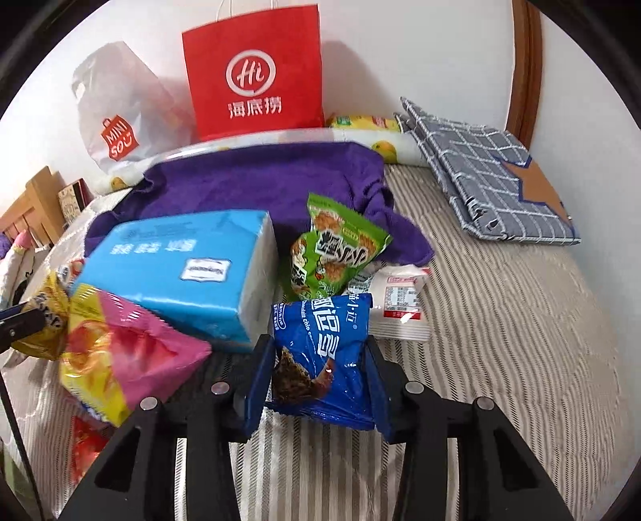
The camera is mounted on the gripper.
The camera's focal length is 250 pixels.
Prompt: I want to know how far the surface at <510, 233> is from the blue snack bag at <320, 348>. (in cm)
Response: Around 24.4 cm.

Prompt: Guess how far the blue snack bag at <320, 348> is from the lens. (in cm)
Response: Approximately 10.3 cm.

Prompt: Checking: how far is the surface at <402, 212> from my camera right now? (in cm)
Response: Estimated at 25.8 cm.

